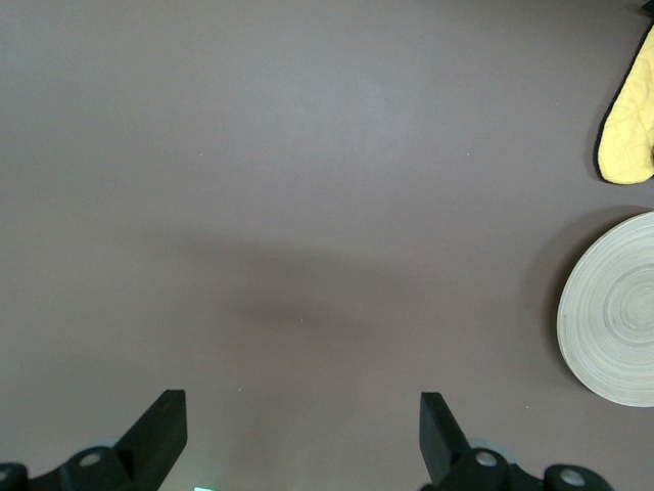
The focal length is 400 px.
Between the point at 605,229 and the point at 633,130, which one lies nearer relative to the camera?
the point at 633,130

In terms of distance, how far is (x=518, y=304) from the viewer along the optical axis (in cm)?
59.5

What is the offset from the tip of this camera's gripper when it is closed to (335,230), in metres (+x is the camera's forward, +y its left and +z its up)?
(0.404, -0.018, 0.090)

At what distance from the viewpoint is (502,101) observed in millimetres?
538

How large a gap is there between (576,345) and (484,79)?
40.7 cm

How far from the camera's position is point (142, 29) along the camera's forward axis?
51.2 centimetres

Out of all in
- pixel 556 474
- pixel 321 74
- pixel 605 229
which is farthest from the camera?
pixel 605 229

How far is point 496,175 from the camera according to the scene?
0.557 m

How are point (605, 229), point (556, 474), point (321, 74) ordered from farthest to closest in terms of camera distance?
point (605, 229) > point (321, 74) > point (556, 474)

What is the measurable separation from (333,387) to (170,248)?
324 millimetres

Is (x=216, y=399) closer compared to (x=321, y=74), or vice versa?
(x=321, y=74)

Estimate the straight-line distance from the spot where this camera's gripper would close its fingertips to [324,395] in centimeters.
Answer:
48.3

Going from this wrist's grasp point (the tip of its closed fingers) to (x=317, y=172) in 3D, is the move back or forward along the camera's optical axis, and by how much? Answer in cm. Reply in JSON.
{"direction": "forward", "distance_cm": 38.7}

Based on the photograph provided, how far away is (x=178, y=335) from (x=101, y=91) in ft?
1.168

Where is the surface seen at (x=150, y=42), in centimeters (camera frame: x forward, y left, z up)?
(51.6, 23.6, 27.3)

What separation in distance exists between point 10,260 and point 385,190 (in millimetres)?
550

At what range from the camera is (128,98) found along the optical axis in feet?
1.735

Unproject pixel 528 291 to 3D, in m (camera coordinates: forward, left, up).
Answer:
(0.591, -0.298, -0.061)

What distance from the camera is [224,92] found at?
52.9 cm

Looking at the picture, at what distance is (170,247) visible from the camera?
569 mm

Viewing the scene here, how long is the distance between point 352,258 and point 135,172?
1.072 ft

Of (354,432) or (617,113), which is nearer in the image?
(617,113)

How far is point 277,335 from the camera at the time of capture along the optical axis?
1.960 feet

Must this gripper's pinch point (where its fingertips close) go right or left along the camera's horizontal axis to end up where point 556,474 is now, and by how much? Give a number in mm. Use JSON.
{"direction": "right", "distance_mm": 66}

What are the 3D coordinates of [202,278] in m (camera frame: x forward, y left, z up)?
(0.579, 0.186, -0.042)

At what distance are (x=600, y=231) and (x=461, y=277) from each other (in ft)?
0.699

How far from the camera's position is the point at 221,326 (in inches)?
23.36
